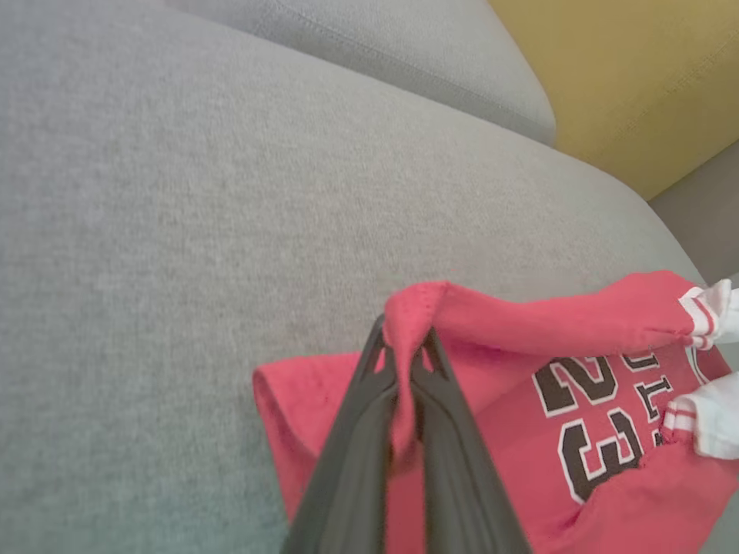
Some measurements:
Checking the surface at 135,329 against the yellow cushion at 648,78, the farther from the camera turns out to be the yellow cushion at 648,78.
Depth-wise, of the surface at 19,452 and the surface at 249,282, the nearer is the surface at 19,452.
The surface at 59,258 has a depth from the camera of 13.3cm.
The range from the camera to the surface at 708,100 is 58.1cm.
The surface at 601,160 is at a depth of 68.5cm.
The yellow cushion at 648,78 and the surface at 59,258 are 80.0cm apart.
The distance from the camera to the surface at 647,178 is 73.1cm.
